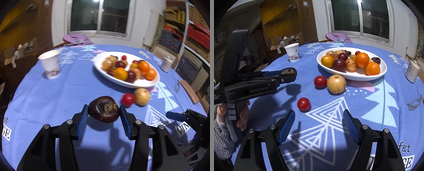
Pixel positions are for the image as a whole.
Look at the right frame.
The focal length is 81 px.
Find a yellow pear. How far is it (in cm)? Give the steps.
Pixel: (337, 84)
Endpoints: (334, 74), (338, 94)
Apparent size = √((338 - 334)² + (94 - 74)²) = 20 px
True size ≈ 4.4 cm
Depth = focal length × true size / apparent size = 81 × 4.4 / 20 = 17.8 cm
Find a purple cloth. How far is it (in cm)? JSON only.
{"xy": [338, 36], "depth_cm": 93.9}
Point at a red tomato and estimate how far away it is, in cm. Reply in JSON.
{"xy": [320, 81], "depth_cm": 19.4}
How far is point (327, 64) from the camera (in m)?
0.219
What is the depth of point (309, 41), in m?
1.162
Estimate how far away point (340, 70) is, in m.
0.217
